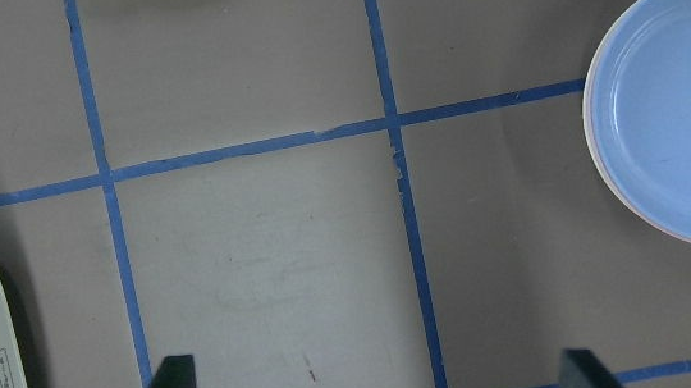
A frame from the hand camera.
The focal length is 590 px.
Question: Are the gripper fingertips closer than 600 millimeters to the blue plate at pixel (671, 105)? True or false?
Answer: True

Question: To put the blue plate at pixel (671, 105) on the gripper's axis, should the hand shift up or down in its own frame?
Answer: Up

